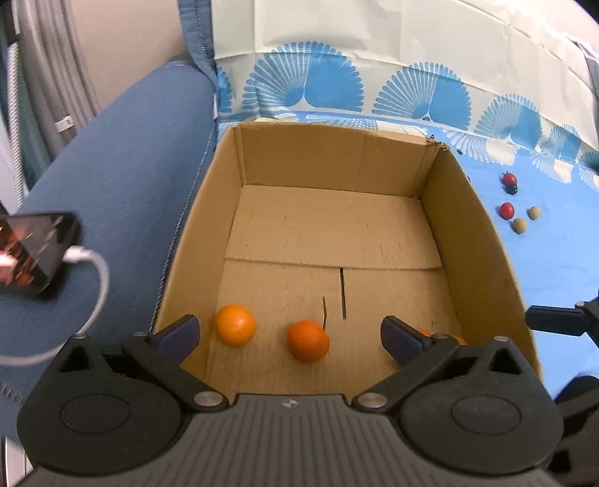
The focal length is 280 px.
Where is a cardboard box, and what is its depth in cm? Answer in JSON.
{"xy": [377, 225], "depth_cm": 35.5}
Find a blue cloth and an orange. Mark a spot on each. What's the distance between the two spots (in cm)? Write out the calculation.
Blue cloth: at (130, 175), depth ~ 25.2 cm
Orange: at (309, 342), depth ~ 22.9 cm
Offset across the image ~ 24.4 cm
Depth offset = 25.2 - 22.9 = 2.3 cm
Distance = sqrt(offset across the image**2 + depth offset**2) = sqrt(24.4**2 + 2.3**2) = 24.5 cm
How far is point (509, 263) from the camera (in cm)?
19.7
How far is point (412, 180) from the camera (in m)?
0.36
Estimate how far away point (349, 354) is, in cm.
25.5
